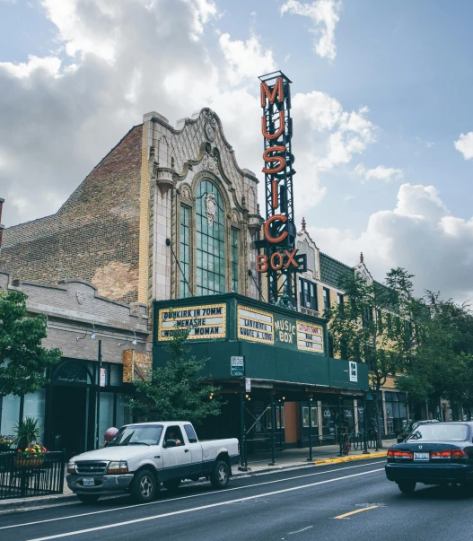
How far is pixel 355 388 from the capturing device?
111 feet

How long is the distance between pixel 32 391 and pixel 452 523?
11.0 m

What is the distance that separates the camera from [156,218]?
97.5ft

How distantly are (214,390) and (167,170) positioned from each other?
11.0 m

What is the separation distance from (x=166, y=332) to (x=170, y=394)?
6159 millimetres

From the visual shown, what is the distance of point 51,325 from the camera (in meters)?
23.4

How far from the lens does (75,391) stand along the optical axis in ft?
81.6

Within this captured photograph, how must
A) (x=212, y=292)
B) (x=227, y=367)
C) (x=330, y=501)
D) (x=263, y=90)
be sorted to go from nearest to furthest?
(x=330, y=501) → (x=227, y=367) → (x=212, y=292) → (x=263, y=90)

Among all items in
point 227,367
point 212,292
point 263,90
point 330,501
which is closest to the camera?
point 330,501

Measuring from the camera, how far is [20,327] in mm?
16418

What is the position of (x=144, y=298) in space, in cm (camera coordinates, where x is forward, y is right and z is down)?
(2853, -410, 123)

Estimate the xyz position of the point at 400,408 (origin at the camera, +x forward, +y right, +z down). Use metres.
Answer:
(55.88, 14.13, 11.88)

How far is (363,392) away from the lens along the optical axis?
34.3 metres

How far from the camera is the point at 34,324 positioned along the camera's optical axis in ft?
54.9

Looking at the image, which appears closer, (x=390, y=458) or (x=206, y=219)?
(x=390, y=458)

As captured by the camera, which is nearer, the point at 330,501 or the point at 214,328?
the point at 330,501

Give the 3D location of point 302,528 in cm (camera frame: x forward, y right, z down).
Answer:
(1068, 107, 424)

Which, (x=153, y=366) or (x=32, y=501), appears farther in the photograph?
(x=153, y=366)

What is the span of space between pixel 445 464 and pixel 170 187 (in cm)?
2035

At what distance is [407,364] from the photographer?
37.8 metres

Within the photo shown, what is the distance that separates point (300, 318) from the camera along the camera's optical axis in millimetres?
32427

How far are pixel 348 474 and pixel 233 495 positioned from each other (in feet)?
22.9

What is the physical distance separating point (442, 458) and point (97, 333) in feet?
50.7
